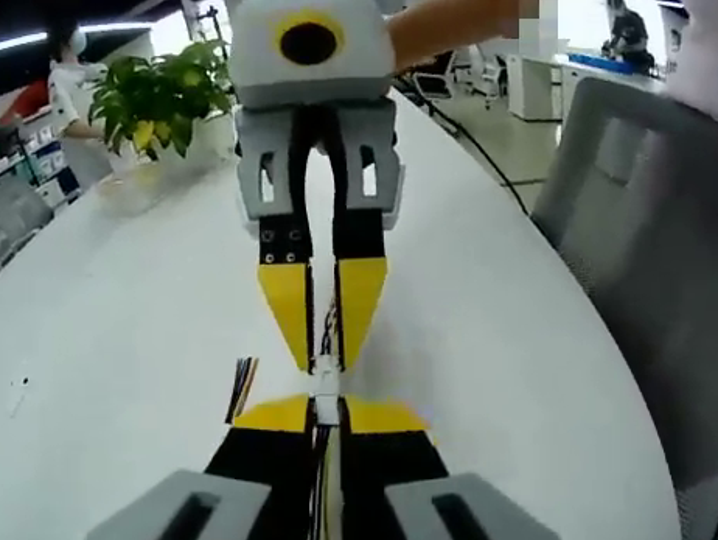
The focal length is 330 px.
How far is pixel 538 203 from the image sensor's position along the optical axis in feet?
1.075

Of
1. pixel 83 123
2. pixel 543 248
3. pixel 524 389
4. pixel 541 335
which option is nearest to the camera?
pixel 524 389

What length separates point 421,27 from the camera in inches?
8.01

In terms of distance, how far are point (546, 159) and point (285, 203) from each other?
9.933 ft

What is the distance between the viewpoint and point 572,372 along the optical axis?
18.5 centimetres

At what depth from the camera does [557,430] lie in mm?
158

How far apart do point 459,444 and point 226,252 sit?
0.324 m

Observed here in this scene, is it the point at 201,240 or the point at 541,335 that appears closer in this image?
the point at 541,335

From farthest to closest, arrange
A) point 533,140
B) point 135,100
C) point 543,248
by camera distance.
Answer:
1. point 533,140
2. point 135,100
3. point 543,248

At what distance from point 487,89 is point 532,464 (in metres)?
5.182

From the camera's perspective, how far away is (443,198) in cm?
39.3

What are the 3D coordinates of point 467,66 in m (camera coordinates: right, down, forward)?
(1.896, -3.334, 4.487)

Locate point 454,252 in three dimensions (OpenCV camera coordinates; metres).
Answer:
(0.093, -0.015, 0.308)

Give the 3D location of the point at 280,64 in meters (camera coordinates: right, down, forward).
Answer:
(-0.032, -0.088, 0.117)

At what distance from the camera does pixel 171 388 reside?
0.222 metres

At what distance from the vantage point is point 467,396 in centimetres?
19.3

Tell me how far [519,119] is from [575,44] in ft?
6.188

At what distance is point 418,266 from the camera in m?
0.300

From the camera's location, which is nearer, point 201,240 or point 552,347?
point 552,347

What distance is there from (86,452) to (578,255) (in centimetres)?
48.7

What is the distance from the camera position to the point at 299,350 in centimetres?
13.5

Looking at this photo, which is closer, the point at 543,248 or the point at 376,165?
the point at 376,165

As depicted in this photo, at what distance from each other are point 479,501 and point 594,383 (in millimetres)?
188
